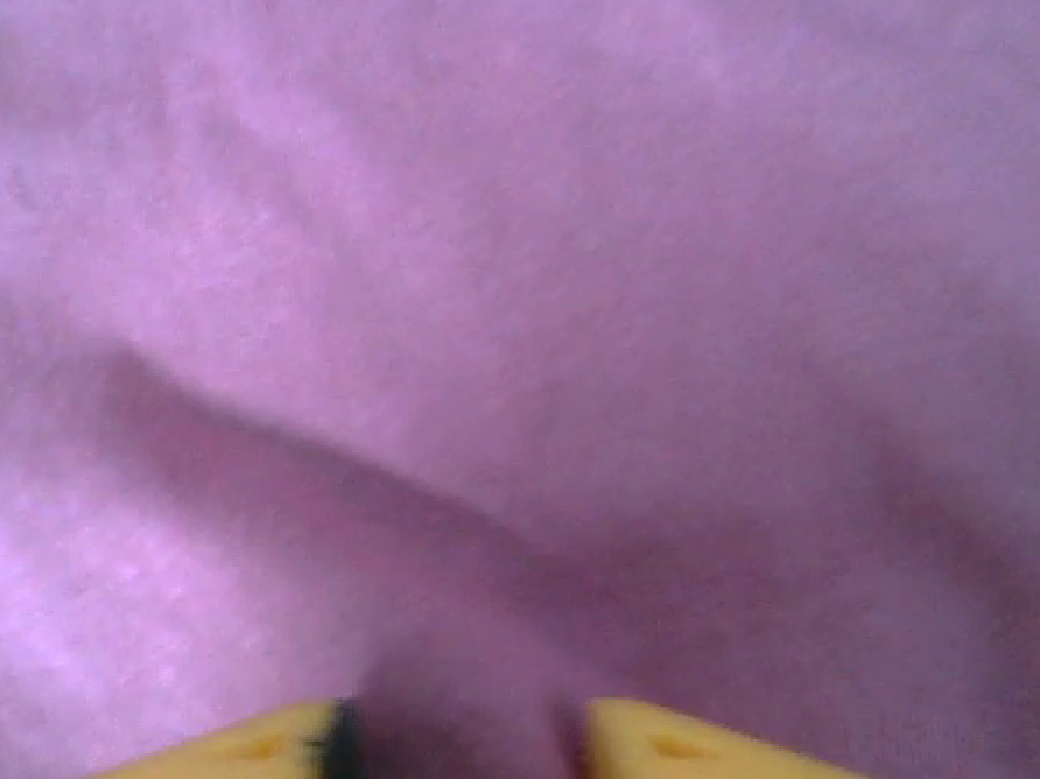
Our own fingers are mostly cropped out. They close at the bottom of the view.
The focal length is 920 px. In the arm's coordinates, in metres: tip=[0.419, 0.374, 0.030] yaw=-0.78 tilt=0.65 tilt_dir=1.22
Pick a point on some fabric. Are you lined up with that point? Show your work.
Fabric: pixel (481, 281)
Going straight down, the gripper lands at: (507, 713)
Offset right in the image ≈ -0.003 m
Offset up in the image ≈ 0.051 m
Image right, in the arm's axes = (cos(yaw), sin(yaw)) = (cos(-0.78), sin(-0.78)) = (0.711, -0.703)
Image up, in the arm's axes = (-sin(yaw), cos(yaw)) = (0.703, 0.711)
Move = offset right × image right + offset up × image up = -0.003 × (0.711, -0.703) + 0.051 × (0.703, 0.711) = (0.034, 0.038) m
Target = tip + move = (0.419, 0.374) + (0.034, 0.038) = (0.453, 0.412) m
Length of the move = √(0.034² + 0.038²) = 0.051 m
Lined up (within 0.02 m)? 0.051 ≥ 0.02, so no
